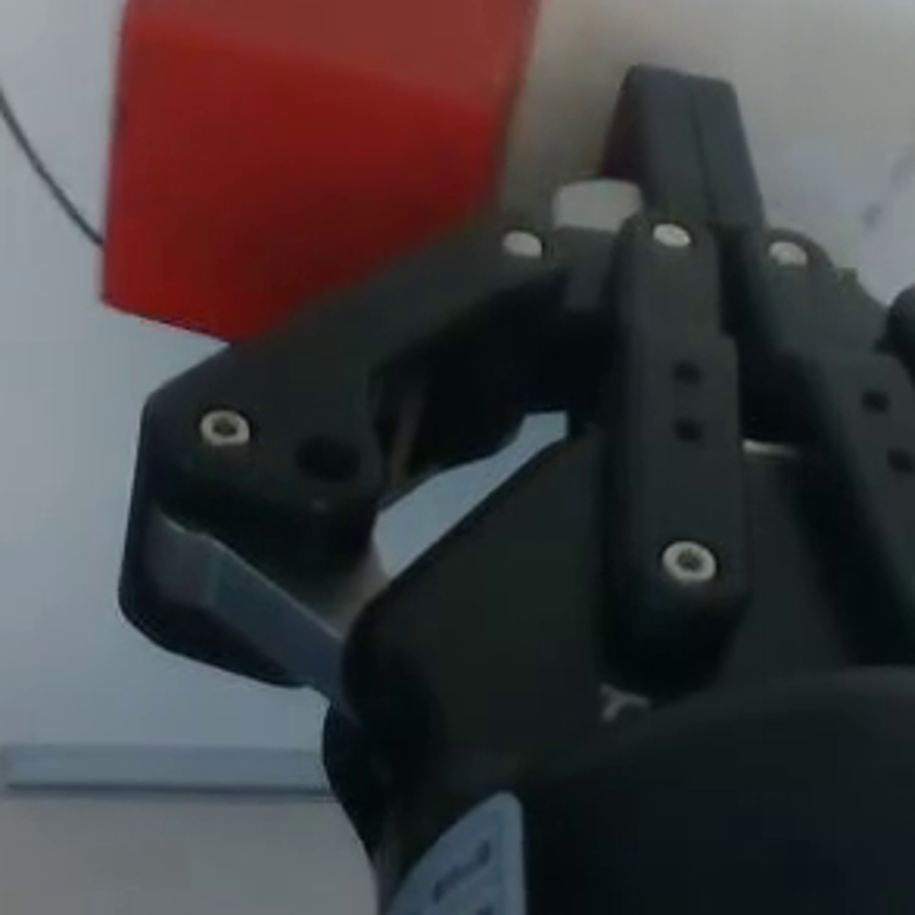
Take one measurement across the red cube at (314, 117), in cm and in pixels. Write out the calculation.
True span ≈ 4.8 cm
Endpoints: (120, 66), (499, 167)
Span in pixels = sqrt((499 - 120)^2 + (167 - 66)^2) = 392 px
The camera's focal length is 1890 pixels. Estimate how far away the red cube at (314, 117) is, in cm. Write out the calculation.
Distance = focal length * true span / span in pixels = 1890 * 4.8 / 392 = 23.1 cm
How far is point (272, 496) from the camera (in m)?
0.156
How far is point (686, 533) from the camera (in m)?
0.146
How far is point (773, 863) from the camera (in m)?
0.110
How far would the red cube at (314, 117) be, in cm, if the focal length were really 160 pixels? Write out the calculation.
Distance = focal length * true span / span in pixels = 160 * 4.8 / 392 = 2.0 cm
